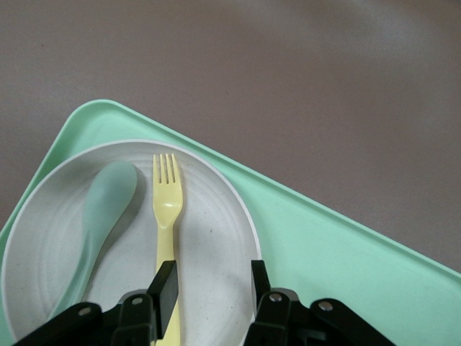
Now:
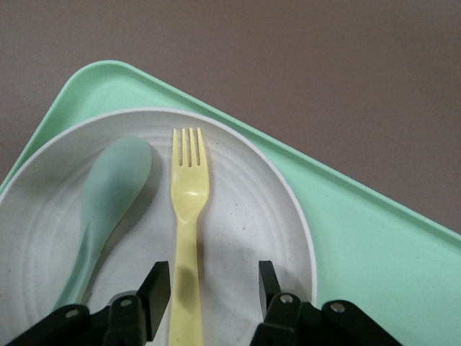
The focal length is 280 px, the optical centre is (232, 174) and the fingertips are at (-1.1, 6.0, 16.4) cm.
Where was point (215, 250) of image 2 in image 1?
[188, 249]
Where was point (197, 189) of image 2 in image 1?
[173, 201]
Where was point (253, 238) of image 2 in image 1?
[218, 239]
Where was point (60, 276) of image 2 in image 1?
[66, 273]
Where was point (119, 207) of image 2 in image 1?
[113, 217]
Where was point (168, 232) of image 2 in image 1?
[151, 236]
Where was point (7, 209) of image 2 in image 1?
[25, 221]
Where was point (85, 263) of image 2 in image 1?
[86, 262]
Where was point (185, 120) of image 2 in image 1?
[162, 147]
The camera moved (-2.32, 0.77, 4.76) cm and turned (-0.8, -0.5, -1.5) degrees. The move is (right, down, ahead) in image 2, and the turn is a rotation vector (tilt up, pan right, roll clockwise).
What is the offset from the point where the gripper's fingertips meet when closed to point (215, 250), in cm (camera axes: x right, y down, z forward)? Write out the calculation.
Match in image 1: (188, 249)
Lens distortion: small
Corrected for the turn = (188, 249) rotated by (0.8, 0.5, 1.5) degrees = (189, 244)
Disparity in x = 189 − 215 = -26 px
Pixels from centre = 189 − 232 = -43 px
Depth = (focal length × move right − pixels from centre × move ahead) ÷ disparity = (280 × (-2.32) − (-43) × 4.76) ÷ (-26) = (-649.6 − (-204.68)) ÷ (-26) = -444.92 ÷ (-26) = 17.1 cm
Right of the camera = (x − centre x) × depth ÷ focal length = (215 − 232) × 17.1 ÷ 280 = -1.0 cm
Down from the camera = (y − centre y) × depth ÷ focal length = (250 − 174) × 17.1 ÷ 280 = 4.6 cm
From the fingertips = (right, down, depth) − fingertips = (-1.0, 4.6, 17.1) − (-1.1, 6.0, 16.4) = (0.1, -1.4, 0.7) cm
If I closed now, would that point be between the fingertips? maybe
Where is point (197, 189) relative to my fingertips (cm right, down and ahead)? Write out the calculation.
Match in image 1: (173, 201)
Lens distortion: small
Corrected for the turn = (173, 201) rotated by (0.8, 0.5, 1.5) degrees = (175, 195)
Disparity in x = 175 − 197 = -22 px
Pixels from centre = 175 − 232 = -57 px
Depth = (focal length × move right − pixels from centre × move ahead) ÷ disparity = (280 × (-2.32) − (-57) × 4.76) ÷ (-22) = (-649.6 − (-271.32)) ÷ (-22) = -378.28 ÷ (-22) = 17.2 cm
Right of the camera = (x − centre x) × depth ÷ focal length = (197 − 232) × 17.2 ÷ 280 = -2.1 cm
Down from the camera = (y − centre y) × depth ÷ focal length = (189 − 174) × 17.2 ÷ 280 = 0.9 cm
From the fingertips = (right, down, depth) − fingertips = (-2.1, 0.9, 17.2) − (-1.1, 6.0, 16.4) = (-1.0, -5.1, 0.8) cm
If I closed now, would that point be between the fingertips? no
